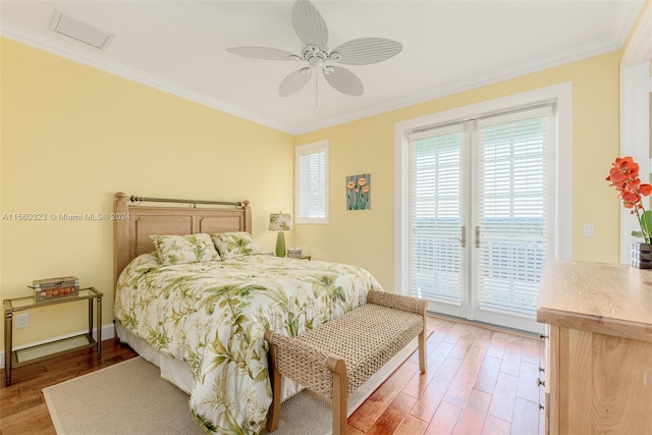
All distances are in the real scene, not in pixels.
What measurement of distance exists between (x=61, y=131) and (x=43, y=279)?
4.32 feet

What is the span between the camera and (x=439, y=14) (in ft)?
7.06

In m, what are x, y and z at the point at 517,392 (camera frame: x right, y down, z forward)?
(1.29, 1.19, 1.92)

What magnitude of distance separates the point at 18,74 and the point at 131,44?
0.92m

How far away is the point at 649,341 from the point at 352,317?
61.4 inches

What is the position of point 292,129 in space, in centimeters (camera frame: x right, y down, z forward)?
(-56, -149, 481)

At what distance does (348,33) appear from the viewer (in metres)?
2.37

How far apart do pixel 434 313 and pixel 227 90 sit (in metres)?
3.69

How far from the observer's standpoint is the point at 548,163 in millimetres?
2771

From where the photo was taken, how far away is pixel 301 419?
1.69 m

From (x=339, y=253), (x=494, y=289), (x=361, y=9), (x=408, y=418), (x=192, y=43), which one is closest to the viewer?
(x=408, y=418)

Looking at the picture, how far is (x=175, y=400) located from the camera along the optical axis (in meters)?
1.84

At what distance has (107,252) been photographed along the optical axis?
2850 mm

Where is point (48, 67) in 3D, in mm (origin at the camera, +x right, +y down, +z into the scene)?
(-2452, -1323, 2504)

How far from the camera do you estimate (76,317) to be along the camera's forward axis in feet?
8.70

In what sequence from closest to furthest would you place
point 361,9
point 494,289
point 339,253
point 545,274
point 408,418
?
point 545,274 → point 408,418 → point 361,9 → point 494,289 → point 339,253

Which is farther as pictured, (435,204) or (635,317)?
(435,204)

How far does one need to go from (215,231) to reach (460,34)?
333cm

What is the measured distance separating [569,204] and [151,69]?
171 inches

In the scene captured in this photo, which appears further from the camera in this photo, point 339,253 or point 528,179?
point 339,253

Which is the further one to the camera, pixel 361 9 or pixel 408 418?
pixel 361 9

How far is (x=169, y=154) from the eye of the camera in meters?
3.31

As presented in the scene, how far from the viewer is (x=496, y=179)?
9.98ft
